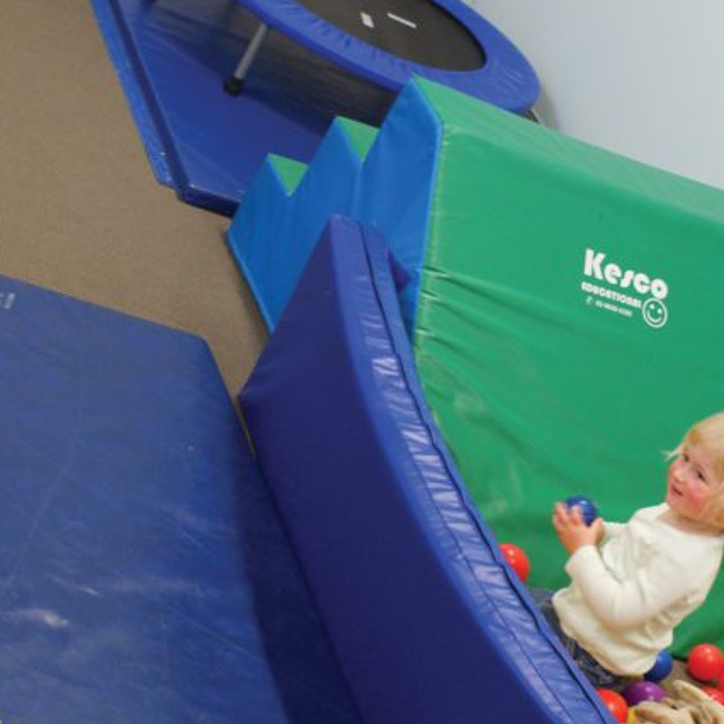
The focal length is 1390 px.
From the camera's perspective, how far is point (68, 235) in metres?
3.82

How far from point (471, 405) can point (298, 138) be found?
2055 millimetres

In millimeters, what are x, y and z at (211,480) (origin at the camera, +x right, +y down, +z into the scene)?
(-338, 266, 3121)

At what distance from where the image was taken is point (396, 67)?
4935 millimetres

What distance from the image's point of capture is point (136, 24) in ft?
17.1

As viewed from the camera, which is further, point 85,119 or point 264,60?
point 264,60

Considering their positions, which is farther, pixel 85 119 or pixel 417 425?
pixel 85 119

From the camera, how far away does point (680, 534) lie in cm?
274

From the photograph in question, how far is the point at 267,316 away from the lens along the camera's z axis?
3.89m

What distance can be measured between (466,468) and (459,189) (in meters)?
0.67

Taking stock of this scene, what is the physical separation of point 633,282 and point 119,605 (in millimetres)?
1626

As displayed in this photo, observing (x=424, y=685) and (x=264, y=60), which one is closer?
(x=424, y=685)

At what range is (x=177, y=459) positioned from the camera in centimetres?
312

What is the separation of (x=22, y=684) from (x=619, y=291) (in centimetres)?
186

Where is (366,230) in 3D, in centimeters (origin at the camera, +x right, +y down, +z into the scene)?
(1, -31, 330)

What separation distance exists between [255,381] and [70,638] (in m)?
1.02

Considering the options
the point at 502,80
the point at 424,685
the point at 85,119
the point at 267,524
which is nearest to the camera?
the point at 424,685

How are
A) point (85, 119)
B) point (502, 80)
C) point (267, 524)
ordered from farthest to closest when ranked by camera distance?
point (502, 80) > point (85, 119) > point (267, 524)

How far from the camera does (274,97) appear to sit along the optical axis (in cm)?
528

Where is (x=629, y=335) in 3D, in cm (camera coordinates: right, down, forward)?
(67, -7, 355)

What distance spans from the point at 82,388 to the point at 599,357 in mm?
1271

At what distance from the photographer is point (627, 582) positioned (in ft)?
9.05

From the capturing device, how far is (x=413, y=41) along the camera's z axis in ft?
17.6
